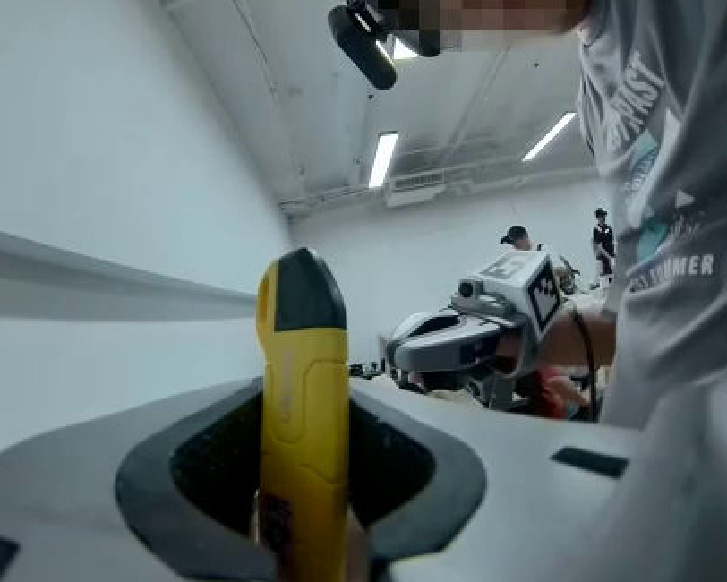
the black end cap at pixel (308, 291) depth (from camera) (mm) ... 94
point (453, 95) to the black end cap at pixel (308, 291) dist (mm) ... 3485
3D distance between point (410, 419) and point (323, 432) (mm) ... 29
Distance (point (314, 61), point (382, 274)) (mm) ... 3161
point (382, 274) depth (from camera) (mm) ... 4338
